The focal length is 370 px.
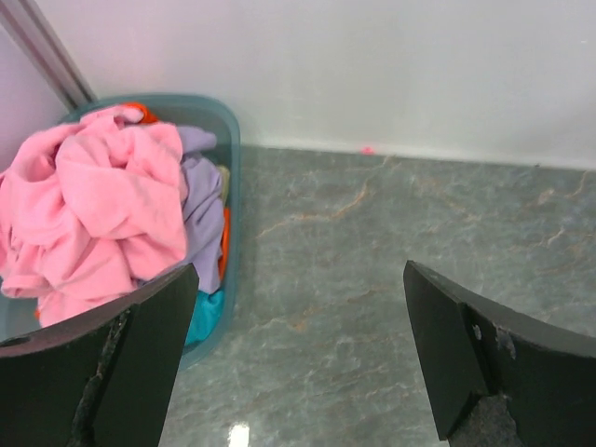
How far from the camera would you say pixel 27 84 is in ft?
1.377

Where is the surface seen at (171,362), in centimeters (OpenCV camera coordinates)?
(-4.3, 4.6, 12.0)

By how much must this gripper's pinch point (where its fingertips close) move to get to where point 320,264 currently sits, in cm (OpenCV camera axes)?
(2.5, 3.2, 32.8)

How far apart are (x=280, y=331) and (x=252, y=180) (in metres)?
0.219

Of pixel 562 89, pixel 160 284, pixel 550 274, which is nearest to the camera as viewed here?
pixel 160 284

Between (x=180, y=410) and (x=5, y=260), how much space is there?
0.790ft

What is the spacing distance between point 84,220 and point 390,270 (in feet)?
1.146

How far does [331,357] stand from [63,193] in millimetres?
321

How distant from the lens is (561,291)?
466 millimetres

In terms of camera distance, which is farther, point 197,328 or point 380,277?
point 380,277

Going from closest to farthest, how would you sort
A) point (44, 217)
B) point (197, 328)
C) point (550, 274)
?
point (44, 217) < point (197, 328) < point (550, 274)

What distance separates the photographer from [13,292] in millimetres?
325

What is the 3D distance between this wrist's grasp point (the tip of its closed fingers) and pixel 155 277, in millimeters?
235

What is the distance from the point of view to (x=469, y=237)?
49.7 cm

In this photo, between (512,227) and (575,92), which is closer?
(575,92)

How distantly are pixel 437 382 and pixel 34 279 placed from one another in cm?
34.5

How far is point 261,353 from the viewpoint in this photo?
0.427 metres

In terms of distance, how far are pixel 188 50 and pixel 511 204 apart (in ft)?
1.579

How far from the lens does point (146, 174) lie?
34.7 cm

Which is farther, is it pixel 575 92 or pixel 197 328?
pixel 575 92

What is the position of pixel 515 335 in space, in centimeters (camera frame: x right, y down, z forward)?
(4.3, 2.2, 7.3)

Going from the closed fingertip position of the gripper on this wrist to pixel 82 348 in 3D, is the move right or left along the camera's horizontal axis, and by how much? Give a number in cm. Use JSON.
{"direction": "left", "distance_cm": 4.3}

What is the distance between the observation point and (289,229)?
498mm

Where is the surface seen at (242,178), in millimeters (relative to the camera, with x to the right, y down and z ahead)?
(-88, -68, 532)

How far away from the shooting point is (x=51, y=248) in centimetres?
30.6

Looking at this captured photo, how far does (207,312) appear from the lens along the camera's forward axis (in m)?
0.392

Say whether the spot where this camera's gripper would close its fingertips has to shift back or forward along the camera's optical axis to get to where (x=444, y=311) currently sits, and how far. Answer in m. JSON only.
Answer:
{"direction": "back", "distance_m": 0.044}
